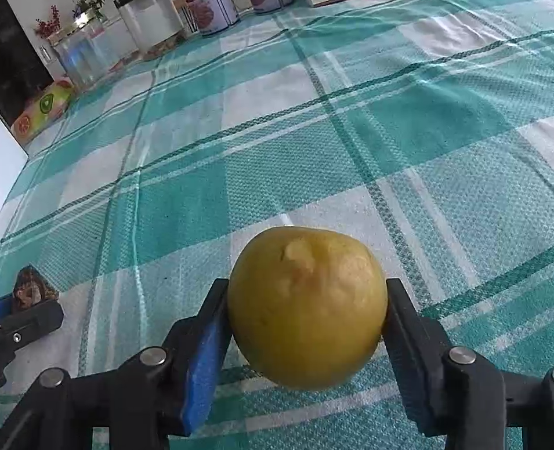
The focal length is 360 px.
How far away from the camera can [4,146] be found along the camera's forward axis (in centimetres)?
38.5

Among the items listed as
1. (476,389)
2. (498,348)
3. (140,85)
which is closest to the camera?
(476,389)

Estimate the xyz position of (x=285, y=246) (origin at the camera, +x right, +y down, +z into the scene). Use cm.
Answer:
(0.2, 0.6, 10.0)

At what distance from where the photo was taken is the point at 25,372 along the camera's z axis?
0.575ft

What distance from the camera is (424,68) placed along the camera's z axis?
0.228m

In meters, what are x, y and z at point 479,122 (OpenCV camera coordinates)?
(0.117, -0.058, 0.176)

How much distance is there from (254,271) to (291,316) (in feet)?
0.057

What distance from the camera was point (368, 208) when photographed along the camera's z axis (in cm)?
16.9

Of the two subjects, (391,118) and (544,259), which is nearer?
(544,259)

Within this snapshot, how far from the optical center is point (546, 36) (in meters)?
0.205

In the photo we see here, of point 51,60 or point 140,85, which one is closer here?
point 140,85

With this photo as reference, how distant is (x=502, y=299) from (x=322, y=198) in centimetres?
10.2

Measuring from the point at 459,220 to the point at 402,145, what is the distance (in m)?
0.061

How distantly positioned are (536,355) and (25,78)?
3.631 meters

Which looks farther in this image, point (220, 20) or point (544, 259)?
point (220, 20)

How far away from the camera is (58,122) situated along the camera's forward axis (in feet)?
1.573

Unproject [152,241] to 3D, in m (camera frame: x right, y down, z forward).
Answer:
(-0.076, 0.011, 0.209)

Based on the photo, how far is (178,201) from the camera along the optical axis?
225 mm

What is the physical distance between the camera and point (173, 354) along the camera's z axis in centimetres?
8.3

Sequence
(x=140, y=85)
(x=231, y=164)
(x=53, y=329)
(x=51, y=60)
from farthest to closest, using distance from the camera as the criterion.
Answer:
(x=51, y=60) > (x=140, y=85) > (x=231, y=164) > (x=53, y=329)

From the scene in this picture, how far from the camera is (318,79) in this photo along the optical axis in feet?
0.862

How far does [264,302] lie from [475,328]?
0.268ft
